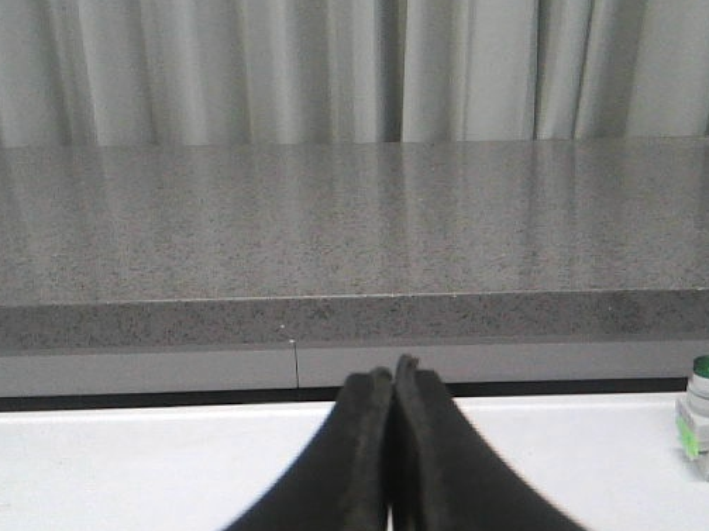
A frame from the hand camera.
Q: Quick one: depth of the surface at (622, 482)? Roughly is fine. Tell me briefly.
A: Roughly 464 millimetres from the viewpoint.
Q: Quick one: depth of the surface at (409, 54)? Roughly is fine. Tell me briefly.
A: Roughly 1079 millimetres from the viewpoint.
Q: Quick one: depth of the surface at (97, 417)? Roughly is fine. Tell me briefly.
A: Roughly 573 millimetres from the viewpoint.
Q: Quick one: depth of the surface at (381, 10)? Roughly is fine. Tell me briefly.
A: Roughly 1067 millimetres from the viewpoint.
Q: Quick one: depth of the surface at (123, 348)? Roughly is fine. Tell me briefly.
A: Roughly 573 millimetres from the viewpoint.
